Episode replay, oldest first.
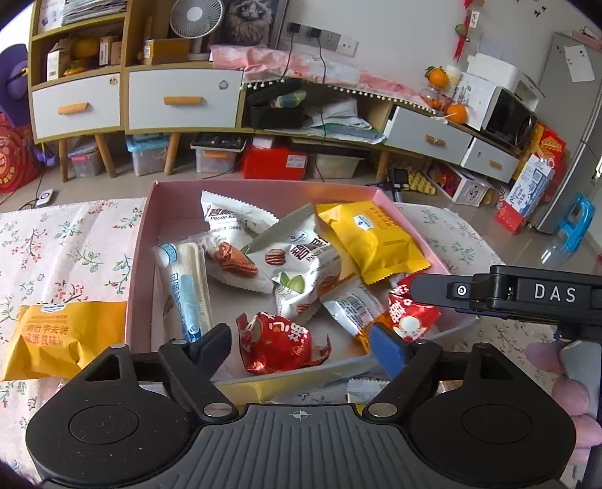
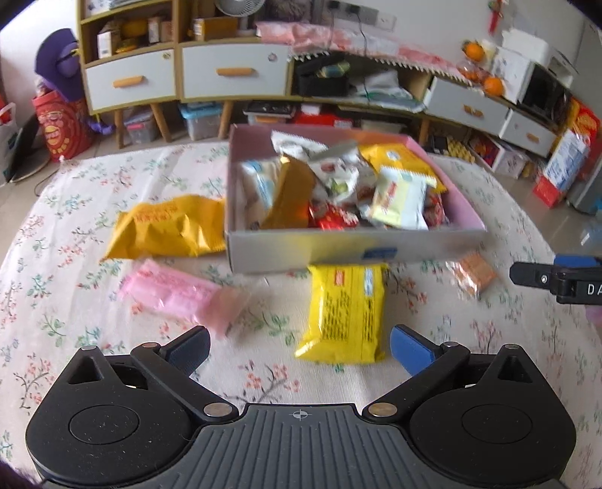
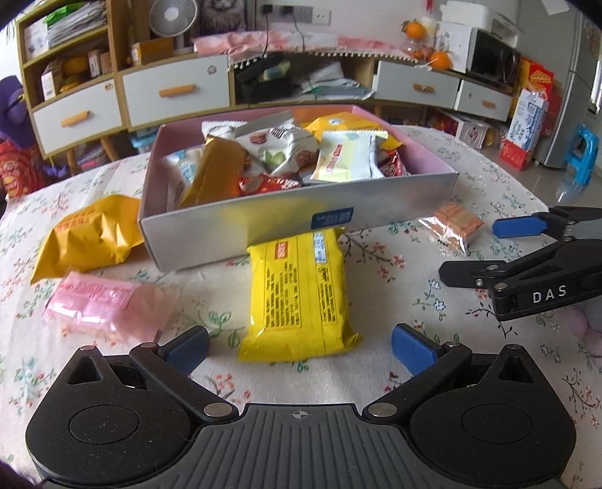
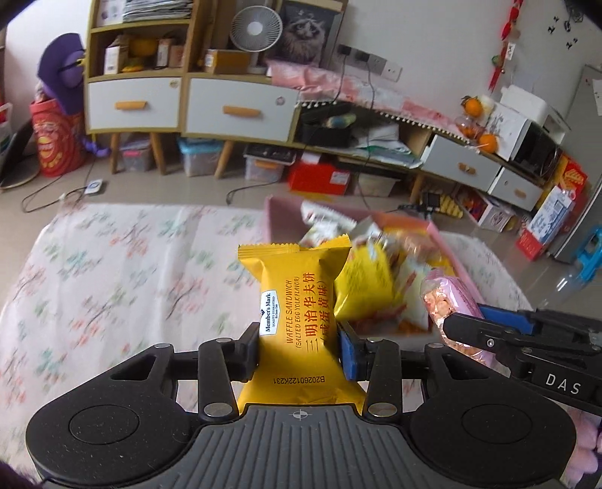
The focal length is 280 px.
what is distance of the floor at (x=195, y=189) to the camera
95.3 cm.

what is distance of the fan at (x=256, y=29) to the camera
71.4 cm.

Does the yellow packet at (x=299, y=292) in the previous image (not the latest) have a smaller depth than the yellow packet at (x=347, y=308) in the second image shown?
Yes.

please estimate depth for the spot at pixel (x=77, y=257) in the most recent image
25.3 cm.

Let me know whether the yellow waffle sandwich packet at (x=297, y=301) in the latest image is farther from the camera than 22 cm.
No.

